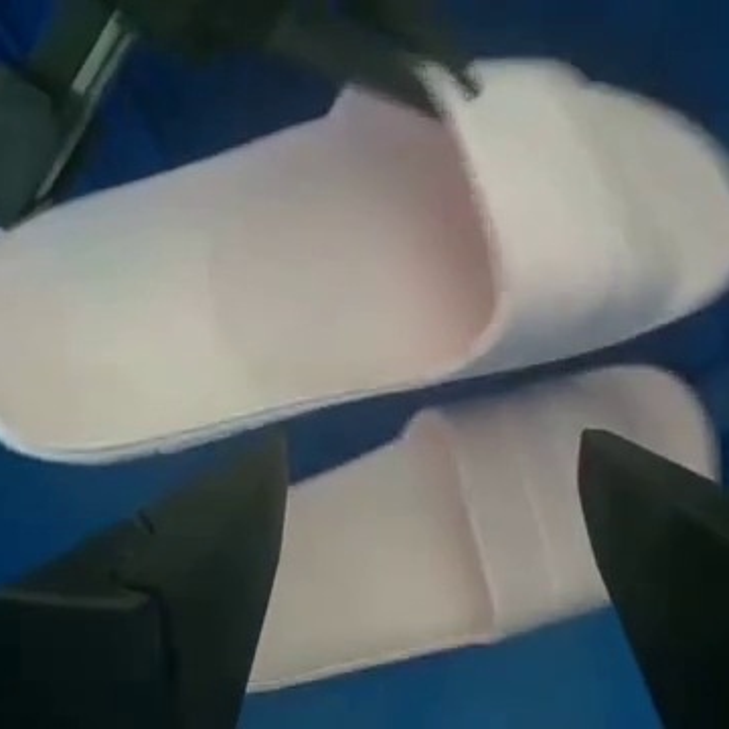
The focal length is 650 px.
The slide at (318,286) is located 105 mm from the end effector's fingertips.
